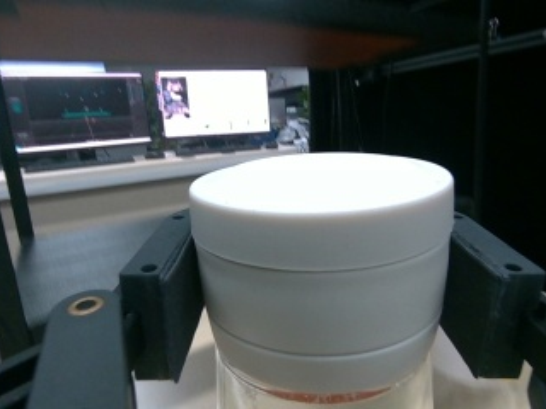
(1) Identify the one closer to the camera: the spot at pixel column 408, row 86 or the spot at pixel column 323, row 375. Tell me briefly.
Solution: That's the spot at pixel column 323, row 375.
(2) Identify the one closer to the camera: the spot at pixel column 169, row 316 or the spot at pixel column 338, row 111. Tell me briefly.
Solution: That's the spot at pixel column 169, row 316.
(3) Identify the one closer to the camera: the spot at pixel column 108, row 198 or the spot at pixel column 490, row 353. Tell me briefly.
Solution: That's the spot at pixel column 490, row 353.
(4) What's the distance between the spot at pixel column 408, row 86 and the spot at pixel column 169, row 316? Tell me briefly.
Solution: I'd say 129cm.
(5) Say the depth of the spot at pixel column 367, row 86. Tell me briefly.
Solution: Approximately 128cm.
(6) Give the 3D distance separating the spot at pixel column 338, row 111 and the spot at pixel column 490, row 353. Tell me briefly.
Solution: It comes to 129cm.
